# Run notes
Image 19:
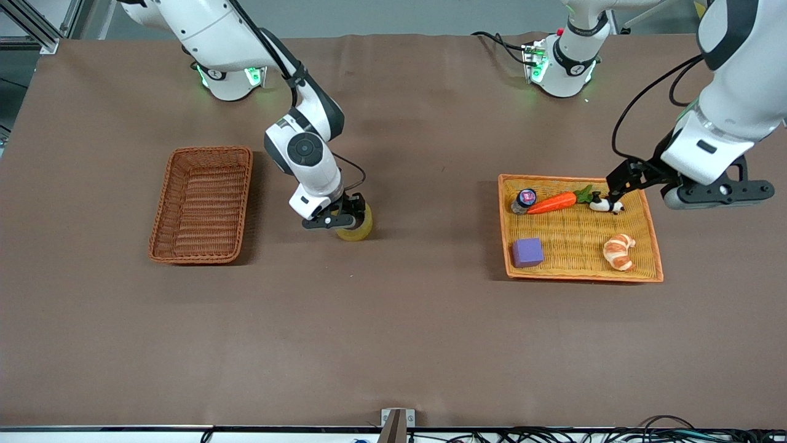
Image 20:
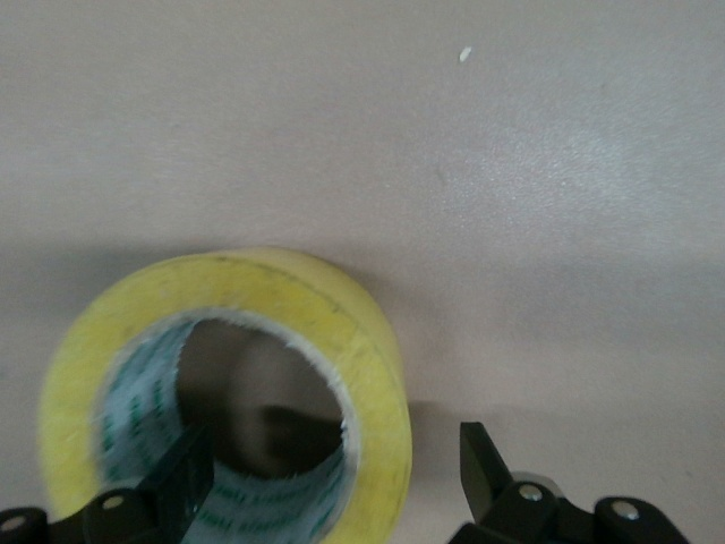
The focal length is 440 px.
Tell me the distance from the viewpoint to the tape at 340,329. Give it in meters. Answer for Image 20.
0.112 meters
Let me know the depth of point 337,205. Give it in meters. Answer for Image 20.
0.156 meters
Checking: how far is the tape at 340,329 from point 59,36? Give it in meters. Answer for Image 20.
0.148 meters
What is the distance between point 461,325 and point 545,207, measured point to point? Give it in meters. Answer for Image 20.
0.051 meters
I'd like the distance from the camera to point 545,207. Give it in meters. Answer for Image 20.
0.153 meters
